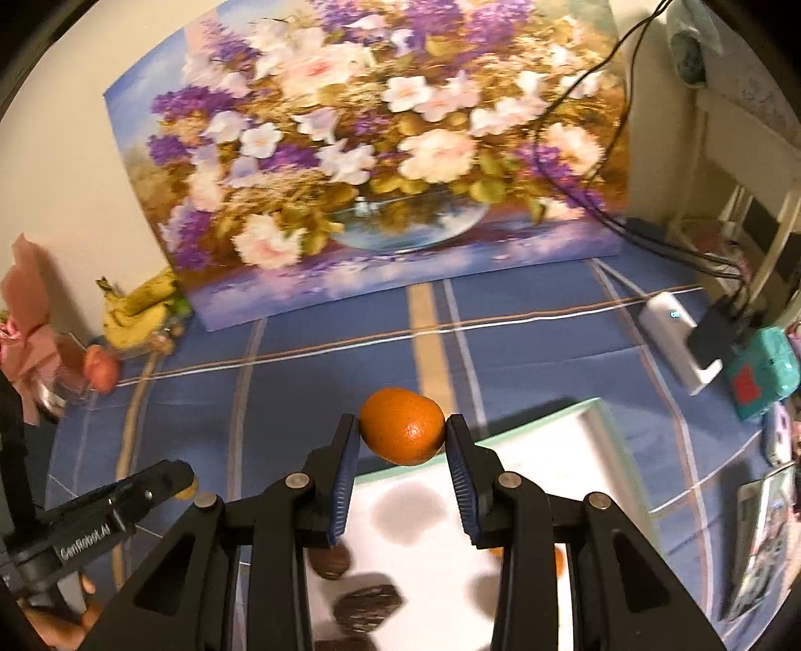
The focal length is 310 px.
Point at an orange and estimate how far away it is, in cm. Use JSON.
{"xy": [401, 423], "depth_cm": 11.0}
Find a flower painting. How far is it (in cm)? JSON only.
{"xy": [310, 152], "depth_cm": 24.7}
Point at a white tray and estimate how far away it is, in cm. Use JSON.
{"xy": [404, 537], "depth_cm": 20.6}
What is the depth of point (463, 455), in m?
0.09
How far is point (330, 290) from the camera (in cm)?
35.6
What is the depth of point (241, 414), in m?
0.29
